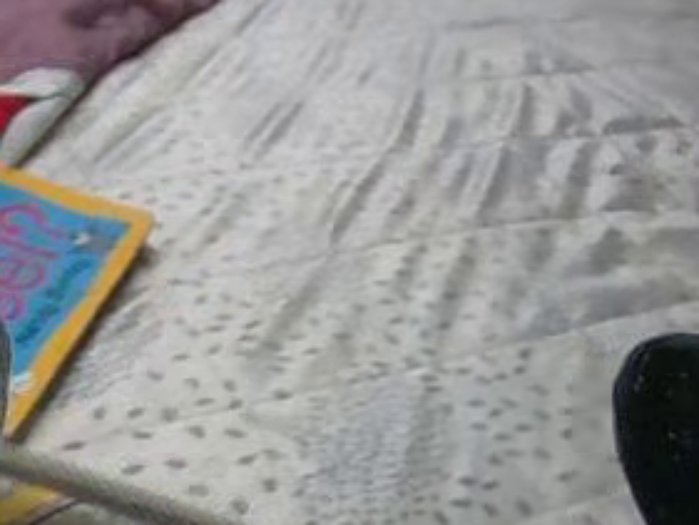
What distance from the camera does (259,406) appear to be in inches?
17.81

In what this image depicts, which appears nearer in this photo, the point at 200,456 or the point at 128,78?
the point at 200,456

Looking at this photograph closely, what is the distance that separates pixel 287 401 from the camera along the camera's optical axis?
45.7 centimetres

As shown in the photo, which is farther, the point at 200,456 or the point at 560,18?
the point at 560,18

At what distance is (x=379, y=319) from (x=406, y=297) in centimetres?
2.8

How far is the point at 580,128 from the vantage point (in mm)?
768

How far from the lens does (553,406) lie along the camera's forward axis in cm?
49.2

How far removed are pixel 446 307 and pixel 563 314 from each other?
6.7 cm

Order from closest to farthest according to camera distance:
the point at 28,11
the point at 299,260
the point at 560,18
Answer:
the point at 299,260 < the point at 28,11 < the point at 560,18

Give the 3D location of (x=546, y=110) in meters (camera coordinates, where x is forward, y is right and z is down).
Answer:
(0.782, 0.145, -0.113)

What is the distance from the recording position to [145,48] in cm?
73.7

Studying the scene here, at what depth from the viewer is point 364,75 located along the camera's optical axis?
0.772m

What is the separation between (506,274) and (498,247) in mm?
29

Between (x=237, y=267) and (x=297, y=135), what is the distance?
163 millimetres

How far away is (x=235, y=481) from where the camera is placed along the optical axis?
414mm

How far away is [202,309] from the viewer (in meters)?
0.501

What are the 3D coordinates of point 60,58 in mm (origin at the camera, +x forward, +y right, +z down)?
(645, -188, -132)

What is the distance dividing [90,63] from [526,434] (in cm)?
38.4

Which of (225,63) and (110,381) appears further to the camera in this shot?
(225,63)

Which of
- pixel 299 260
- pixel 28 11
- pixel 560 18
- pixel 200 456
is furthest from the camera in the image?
pixel 560 18

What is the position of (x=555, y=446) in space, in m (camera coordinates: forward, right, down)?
(0.469, 0.093, 0.085)

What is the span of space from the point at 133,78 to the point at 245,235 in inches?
7.81

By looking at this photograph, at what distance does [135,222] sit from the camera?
52.4cm
